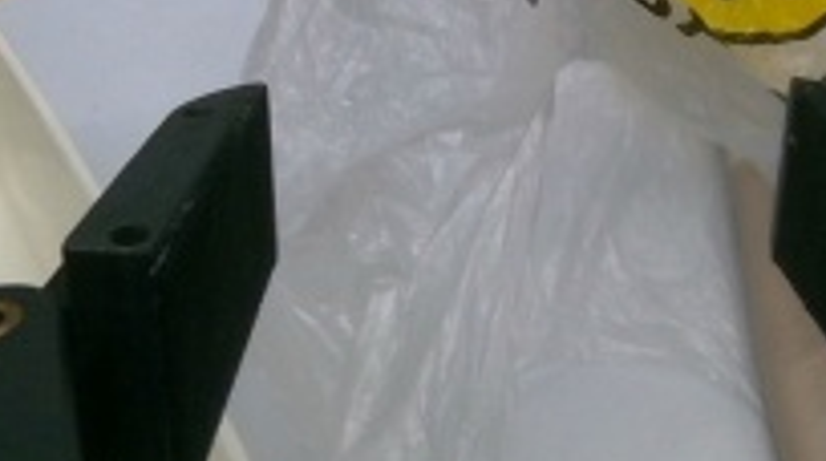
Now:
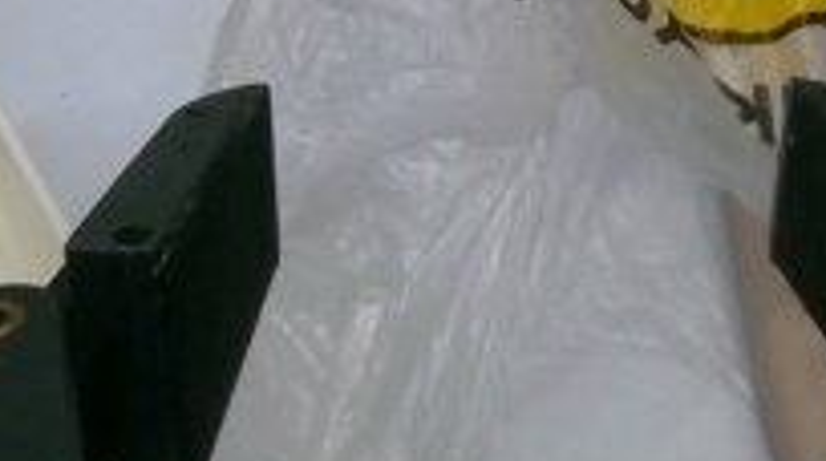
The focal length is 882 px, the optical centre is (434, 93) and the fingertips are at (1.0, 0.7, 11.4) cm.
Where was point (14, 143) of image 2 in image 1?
[67, 146]
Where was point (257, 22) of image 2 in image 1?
[285, 37]
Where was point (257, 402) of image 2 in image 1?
[285, 390]
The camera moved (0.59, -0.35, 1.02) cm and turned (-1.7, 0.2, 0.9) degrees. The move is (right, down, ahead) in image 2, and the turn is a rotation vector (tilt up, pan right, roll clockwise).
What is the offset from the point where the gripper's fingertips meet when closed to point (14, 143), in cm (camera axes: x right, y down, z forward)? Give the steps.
Same point in image 1: (67, 146)
Lens distortion: small
With the camera's turn undone = (67, 146) rotated by (1.7, -0.2, -0.9) degrees = (65, 126)
Disparity in x = 65 - 14 = 51 px
Pixels from centre = 65 - 434 = -369 px
Depth = (focal length · move right - pixels from centre · move ahead) / disparity = (882 · 0.59 - (-369) · 1.02) / 51 = (520.38 - (-376.38)) / 51 = 896.76 / 51 = 17.6 cm
Right of the camera = (x - centre x) · depth / focal length = (14 - 434) · 17.6 / 882 = -8.4 cm
Down from the camera = (y - centre y) · depth / focal length = (143 - 93) · 17.6 / 882 = 1.0 cm
Offset = (right, down, depth) - fingertips = (-8.4, 1.0, 17.6) - (1.0, 0.7, 11.4) = (-9.4, 0.3, 6.2) cm
Between the fingers? no
